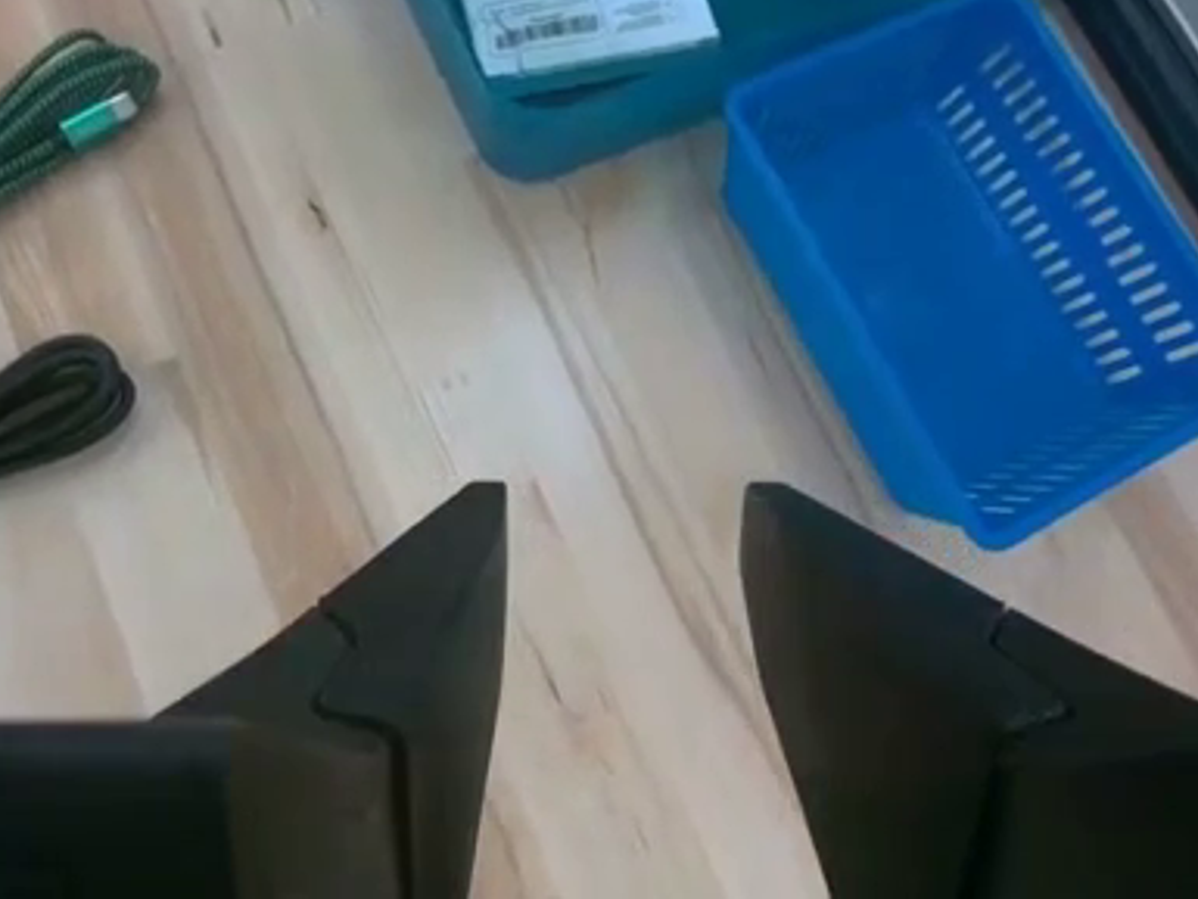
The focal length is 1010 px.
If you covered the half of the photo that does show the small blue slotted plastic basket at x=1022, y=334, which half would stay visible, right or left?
Left
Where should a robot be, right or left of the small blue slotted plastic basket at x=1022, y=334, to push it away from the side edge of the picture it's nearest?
Right
